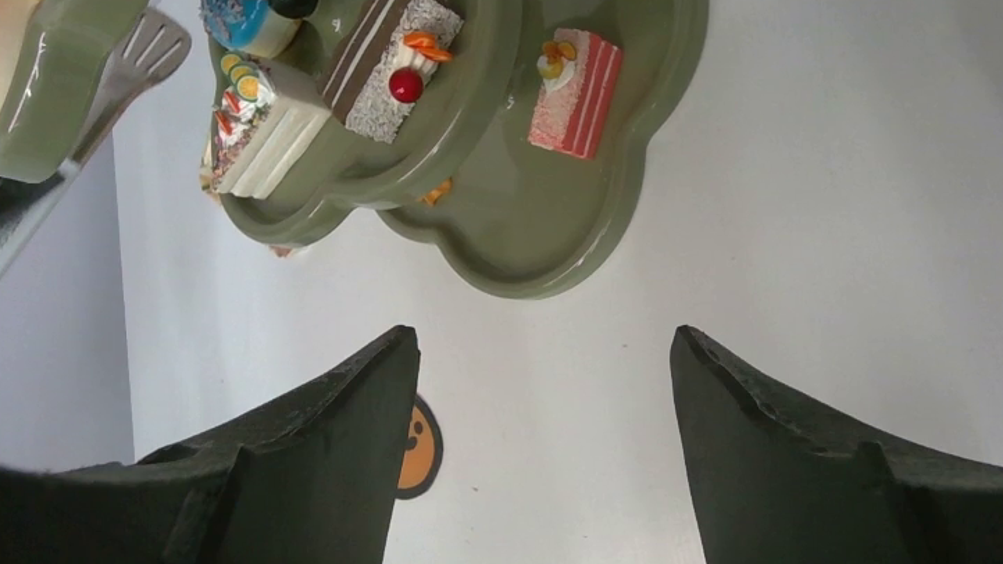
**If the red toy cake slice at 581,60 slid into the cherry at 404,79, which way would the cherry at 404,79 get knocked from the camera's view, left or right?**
Left

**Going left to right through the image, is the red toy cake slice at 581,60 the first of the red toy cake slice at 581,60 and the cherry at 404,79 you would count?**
No

